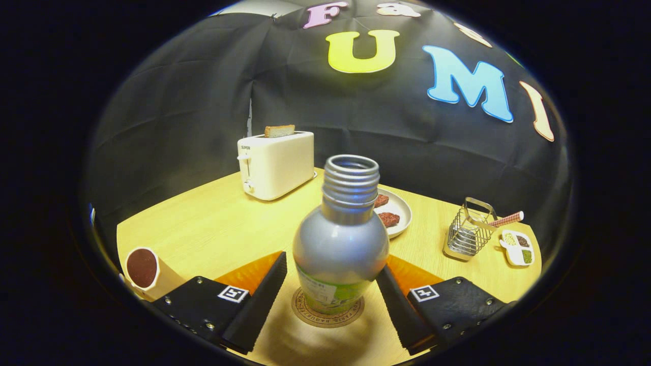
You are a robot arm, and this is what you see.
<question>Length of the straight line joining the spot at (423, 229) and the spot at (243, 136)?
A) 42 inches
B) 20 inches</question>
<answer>A) 42 inches</answer>
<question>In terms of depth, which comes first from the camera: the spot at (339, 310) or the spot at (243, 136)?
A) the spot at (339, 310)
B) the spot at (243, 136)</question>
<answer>A) the spot at (339, 310)</answer>
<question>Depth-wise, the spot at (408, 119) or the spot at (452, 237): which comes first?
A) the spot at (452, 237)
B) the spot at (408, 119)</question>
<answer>A) the spot at (452, 237)</answer>
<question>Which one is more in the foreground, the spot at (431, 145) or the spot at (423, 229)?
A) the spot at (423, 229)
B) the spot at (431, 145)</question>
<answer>A) the spot at (423, 229)</answer>
